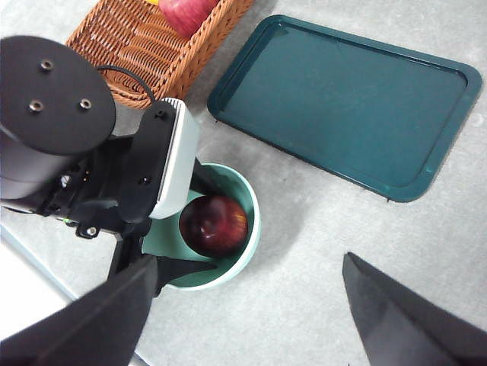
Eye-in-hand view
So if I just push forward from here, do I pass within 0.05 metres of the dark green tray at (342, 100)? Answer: No
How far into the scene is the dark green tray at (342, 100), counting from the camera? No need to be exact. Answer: 0.38 metres
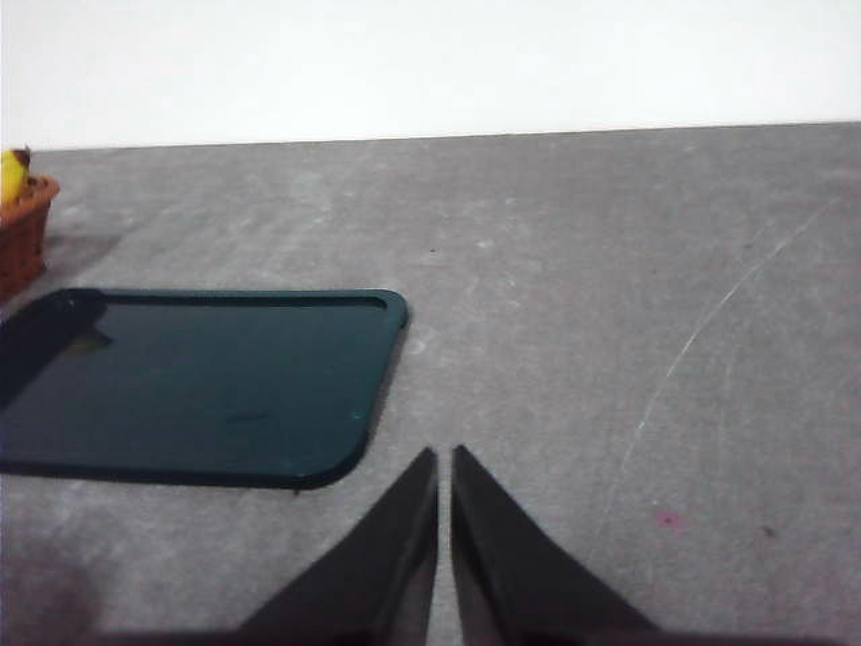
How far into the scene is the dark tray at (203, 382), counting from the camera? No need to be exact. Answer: 0.34 metres
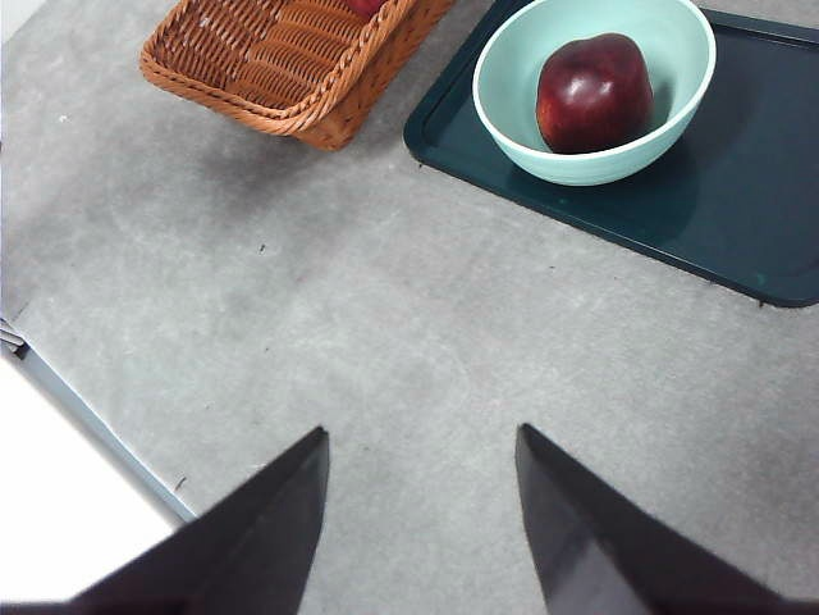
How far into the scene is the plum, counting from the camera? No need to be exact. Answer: 0.29 metres
